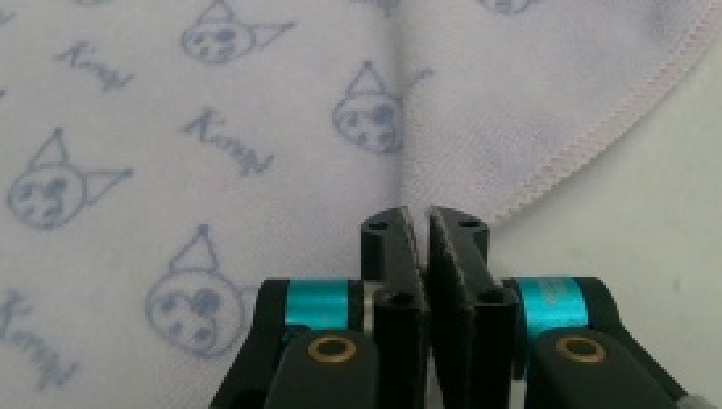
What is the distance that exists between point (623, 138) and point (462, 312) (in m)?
0.061

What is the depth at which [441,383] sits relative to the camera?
0.085 m

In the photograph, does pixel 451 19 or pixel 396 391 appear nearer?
pixel 396 391

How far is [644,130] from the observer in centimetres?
12.2

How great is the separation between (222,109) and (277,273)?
0.059m

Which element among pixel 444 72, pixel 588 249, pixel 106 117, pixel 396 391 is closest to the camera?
pixel 396 391

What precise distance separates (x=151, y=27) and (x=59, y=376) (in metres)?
0.113

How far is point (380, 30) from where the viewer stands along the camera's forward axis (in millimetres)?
161

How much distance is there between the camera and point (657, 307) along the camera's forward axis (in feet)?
0.349

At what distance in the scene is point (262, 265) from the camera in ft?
0.372

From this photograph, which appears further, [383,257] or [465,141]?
[465,141]

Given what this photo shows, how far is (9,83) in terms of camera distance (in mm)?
171

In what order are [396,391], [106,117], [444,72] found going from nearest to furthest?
[396,391] < [444,72] < [106,117]

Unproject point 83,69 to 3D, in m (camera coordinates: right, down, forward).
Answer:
(-0.082, -0.040, 0.171)

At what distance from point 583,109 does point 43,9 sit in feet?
0.560

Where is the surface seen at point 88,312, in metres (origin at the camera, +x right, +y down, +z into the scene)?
(-0.054, 0.022, 0.113)

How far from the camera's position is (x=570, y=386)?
61 millimetres

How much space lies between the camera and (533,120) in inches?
4.68

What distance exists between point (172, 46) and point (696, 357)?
15.5 cm

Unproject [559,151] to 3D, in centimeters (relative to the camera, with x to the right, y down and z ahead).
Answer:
(3.8, -1.0, 11.0)

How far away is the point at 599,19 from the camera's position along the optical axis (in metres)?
0.144

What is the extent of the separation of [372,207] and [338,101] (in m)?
0.038

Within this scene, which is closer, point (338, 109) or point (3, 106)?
point (338, 109)
